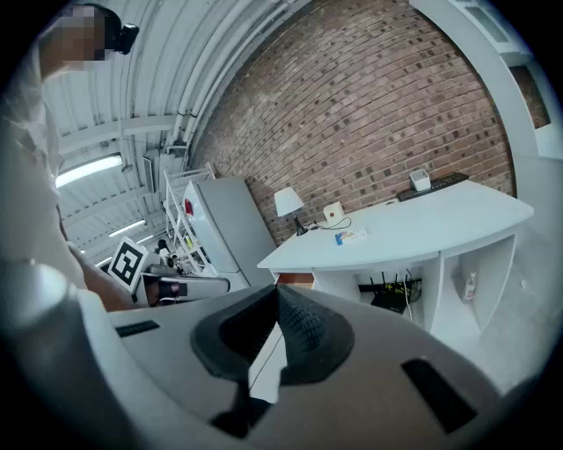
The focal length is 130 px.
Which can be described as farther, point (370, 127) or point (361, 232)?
point (370, 127)

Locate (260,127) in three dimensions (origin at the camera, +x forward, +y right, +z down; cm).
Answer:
(109.0, -18.1, -88.3)

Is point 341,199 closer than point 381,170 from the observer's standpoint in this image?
No

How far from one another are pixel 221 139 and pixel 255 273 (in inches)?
64.55

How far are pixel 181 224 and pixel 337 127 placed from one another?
221.0 centimetres

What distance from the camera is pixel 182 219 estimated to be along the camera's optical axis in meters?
1.295

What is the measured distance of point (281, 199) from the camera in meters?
0.944

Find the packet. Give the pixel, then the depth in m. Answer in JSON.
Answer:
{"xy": [351, 236], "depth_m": 0.527}

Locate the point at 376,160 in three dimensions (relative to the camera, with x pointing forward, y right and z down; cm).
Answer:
(70.1, 61.3, -39.5)

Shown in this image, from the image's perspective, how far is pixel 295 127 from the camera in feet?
3.006

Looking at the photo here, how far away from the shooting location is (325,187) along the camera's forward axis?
97.5 cm

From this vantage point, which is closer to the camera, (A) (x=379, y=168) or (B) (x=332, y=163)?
(A) (x=379, y=168)

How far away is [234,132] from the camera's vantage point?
128.9cm

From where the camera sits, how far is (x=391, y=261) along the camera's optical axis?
1.049 feet

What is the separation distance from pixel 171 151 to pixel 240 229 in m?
1.966

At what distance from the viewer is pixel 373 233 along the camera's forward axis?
487 millimetres

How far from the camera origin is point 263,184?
1330 millimetres

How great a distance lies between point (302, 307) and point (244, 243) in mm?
1178
